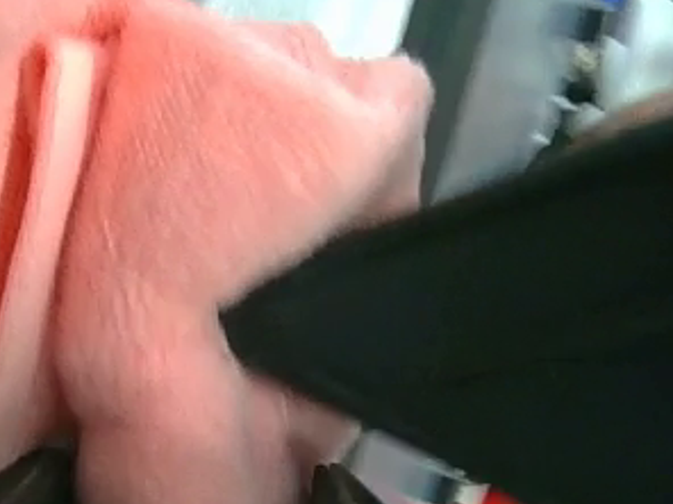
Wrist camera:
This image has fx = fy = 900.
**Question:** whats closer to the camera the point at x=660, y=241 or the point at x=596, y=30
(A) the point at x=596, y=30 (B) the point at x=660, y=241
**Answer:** B

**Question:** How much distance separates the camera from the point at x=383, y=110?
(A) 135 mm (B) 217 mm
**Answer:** A

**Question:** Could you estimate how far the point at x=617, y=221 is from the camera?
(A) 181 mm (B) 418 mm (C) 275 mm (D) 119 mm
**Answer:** D

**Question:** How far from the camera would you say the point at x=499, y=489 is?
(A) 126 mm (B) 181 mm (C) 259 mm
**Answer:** A

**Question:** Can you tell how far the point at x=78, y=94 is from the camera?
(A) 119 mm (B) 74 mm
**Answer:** A

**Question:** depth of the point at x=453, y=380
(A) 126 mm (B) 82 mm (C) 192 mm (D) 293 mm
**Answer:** A

